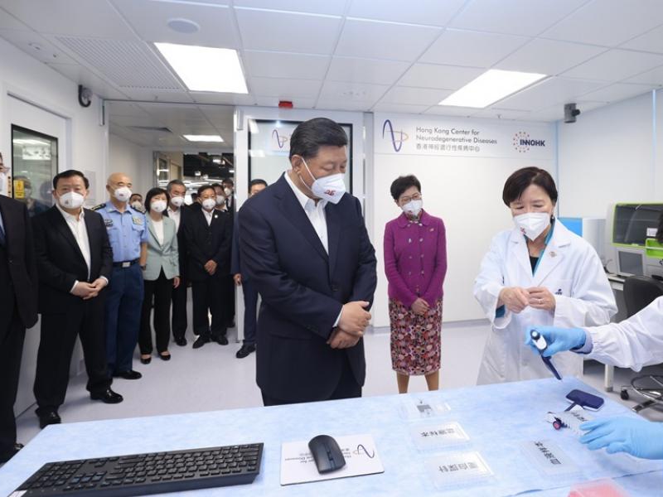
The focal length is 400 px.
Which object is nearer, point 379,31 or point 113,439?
point 113,439

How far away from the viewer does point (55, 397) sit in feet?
9.14

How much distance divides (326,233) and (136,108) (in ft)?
15.0

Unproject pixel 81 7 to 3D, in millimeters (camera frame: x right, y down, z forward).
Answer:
(-1561, -1512, 2553)

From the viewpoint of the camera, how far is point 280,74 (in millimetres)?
3721

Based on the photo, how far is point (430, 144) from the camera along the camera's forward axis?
515 cm

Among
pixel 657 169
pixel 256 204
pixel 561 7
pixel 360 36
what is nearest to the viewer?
pixel 256 204

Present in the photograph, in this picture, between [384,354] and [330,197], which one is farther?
[384,354]

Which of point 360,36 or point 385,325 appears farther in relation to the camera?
point 385,325

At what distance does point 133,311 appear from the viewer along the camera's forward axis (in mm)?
3534

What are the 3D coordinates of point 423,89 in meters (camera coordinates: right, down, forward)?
(0.95, -1.64, 4.07)

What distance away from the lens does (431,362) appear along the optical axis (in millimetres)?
2769

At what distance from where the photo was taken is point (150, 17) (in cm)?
268

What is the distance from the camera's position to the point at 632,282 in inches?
111

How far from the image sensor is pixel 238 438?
1.06 metres

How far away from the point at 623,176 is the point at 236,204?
4.52 meters

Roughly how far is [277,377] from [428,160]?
426cm

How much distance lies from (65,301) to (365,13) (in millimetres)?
2771

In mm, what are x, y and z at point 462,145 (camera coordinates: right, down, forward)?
(1745, -1366, 5228)

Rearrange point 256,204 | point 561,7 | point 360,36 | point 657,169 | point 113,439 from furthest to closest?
point 657,169
point 360,36
point 561,7
point 256,204
point 113,439

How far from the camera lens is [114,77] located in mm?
3898

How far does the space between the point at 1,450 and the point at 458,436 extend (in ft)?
8.62

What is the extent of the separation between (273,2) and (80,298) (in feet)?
7.69
